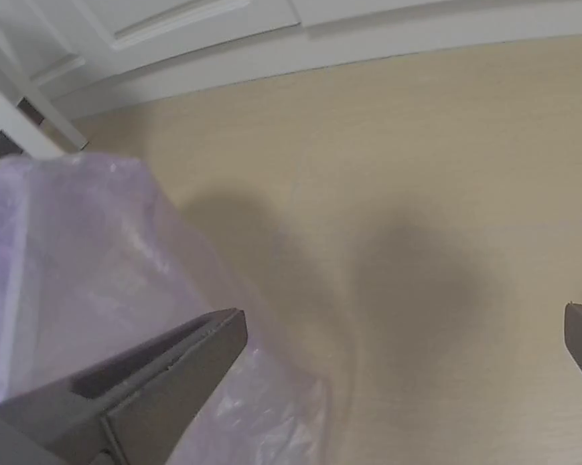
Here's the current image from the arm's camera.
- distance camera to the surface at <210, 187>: 46.6 cm
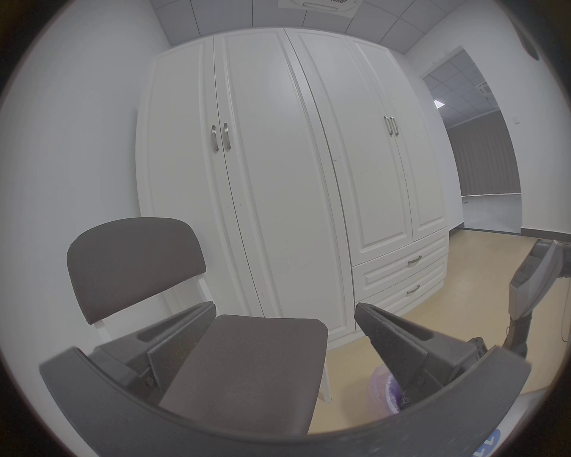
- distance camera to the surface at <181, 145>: 47.8 cm
